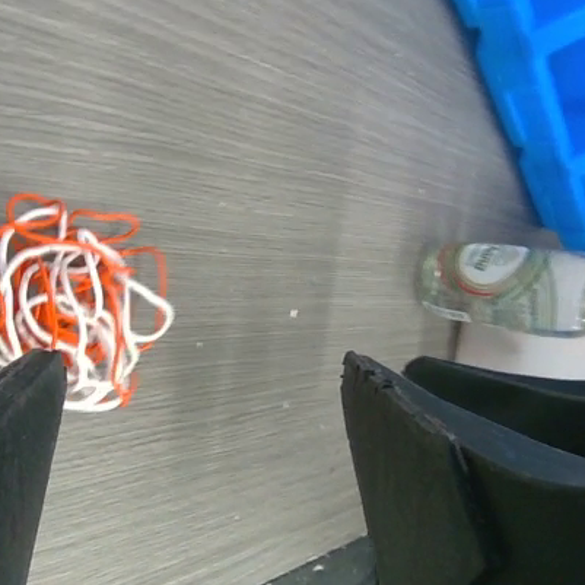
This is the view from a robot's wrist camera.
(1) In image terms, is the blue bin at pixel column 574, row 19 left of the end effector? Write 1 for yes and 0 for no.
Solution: 0
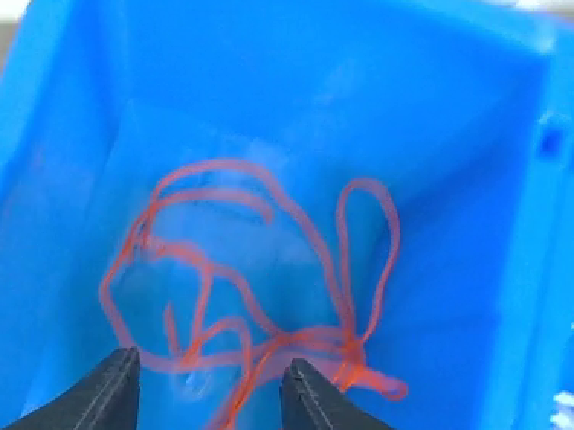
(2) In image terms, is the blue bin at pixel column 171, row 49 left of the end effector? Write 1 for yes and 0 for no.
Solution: 1
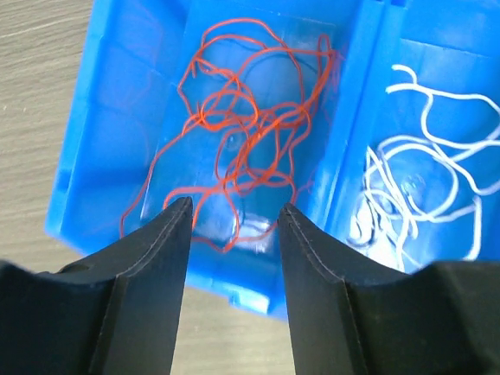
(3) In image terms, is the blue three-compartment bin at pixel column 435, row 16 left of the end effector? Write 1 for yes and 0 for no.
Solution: 0
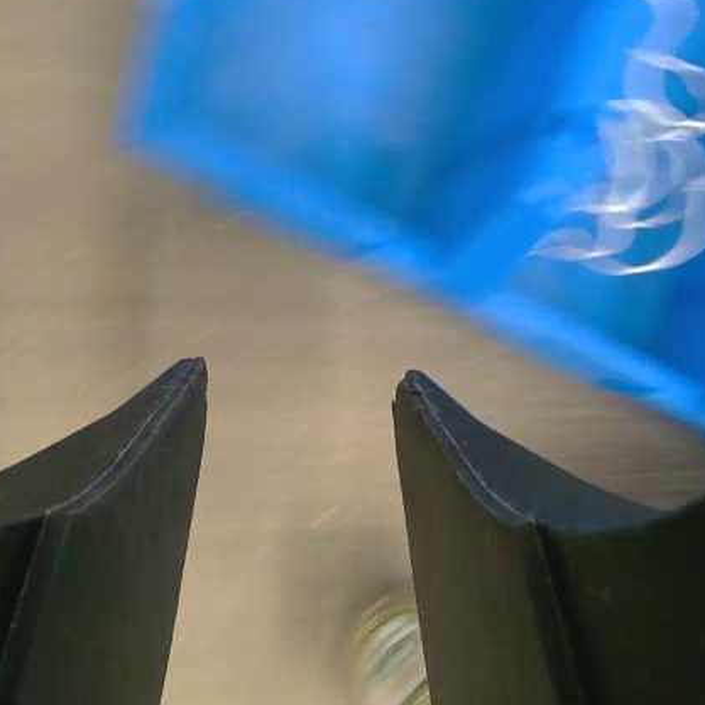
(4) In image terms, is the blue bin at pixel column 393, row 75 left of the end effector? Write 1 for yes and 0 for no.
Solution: 0
